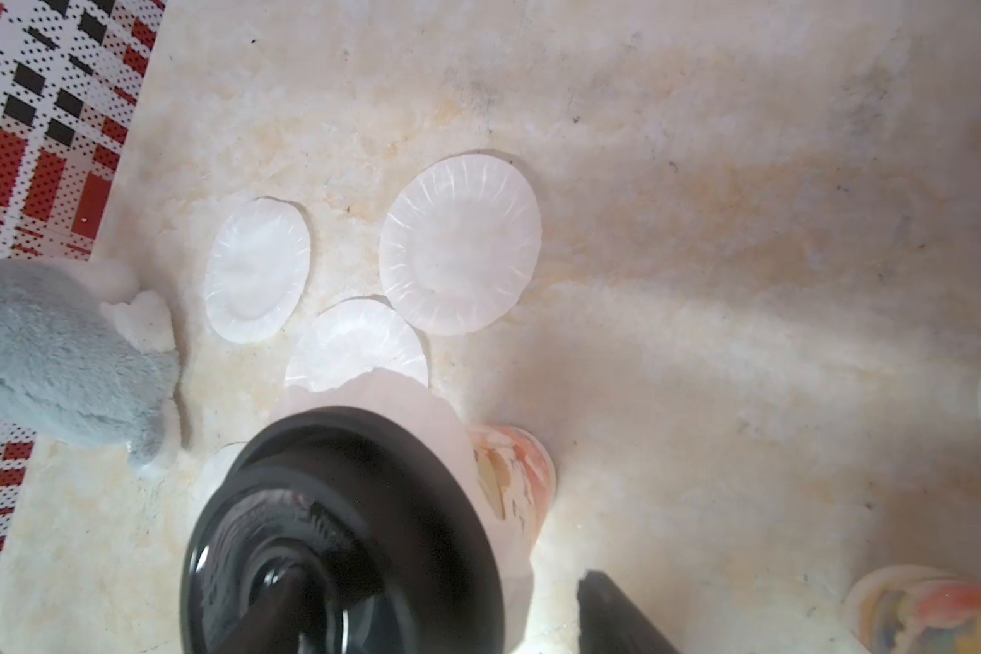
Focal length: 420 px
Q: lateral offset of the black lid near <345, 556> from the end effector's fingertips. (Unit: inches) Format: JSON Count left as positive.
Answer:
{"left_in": 0.8}
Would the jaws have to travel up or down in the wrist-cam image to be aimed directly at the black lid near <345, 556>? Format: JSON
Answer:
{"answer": "up"}
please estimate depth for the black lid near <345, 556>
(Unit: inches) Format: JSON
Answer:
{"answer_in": 3.5}
